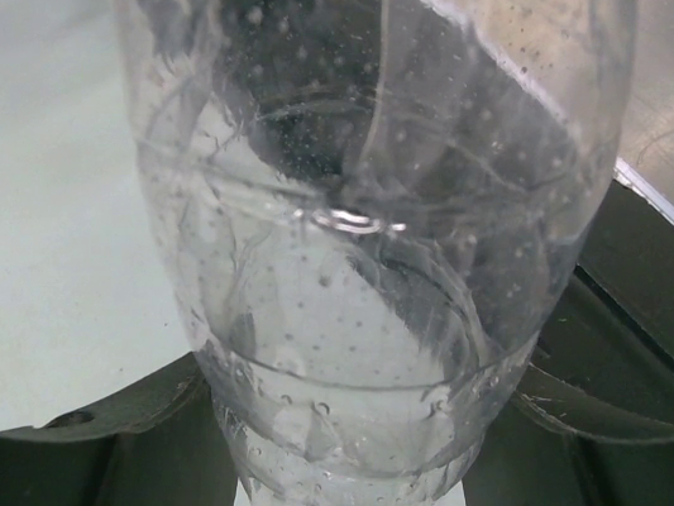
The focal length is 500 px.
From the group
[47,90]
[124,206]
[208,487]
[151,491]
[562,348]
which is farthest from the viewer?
[47,90]

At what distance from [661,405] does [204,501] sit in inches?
9.83

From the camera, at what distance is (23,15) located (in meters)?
0.34

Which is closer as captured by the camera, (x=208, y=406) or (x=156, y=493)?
(x=156, y=493)

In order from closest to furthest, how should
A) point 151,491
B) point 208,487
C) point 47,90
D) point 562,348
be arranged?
point 151,491 < point 208,487 < point 562,348 < point 47,90

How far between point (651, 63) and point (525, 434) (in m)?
0.32

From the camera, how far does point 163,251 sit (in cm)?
29.4

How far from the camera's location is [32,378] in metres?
0.27

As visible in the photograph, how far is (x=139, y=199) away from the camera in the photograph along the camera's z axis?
11.97 inches

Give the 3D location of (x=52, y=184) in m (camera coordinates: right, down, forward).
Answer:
(-0.174, -0.042, 0.306)

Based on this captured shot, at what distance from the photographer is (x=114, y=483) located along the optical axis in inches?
2.51

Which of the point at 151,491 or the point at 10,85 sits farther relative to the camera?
the point at 10,85

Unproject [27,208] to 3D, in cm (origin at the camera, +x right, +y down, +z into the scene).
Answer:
(-18.7, -2.7, 30.3)

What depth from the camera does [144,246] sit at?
11.58 inches

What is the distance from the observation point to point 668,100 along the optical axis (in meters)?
0.29

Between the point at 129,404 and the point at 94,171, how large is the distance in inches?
10.34

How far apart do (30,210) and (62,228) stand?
0.078ft

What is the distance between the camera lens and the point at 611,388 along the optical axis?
0.25 m

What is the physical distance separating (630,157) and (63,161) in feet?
1.13

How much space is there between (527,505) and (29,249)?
30.7cm

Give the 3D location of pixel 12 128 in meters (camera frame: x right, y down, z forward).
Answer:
(-0.205, -0.079, 0.318)

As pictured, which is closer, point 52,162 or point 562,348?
point 562,348

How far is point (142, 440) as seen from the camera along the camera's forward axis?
0.07m
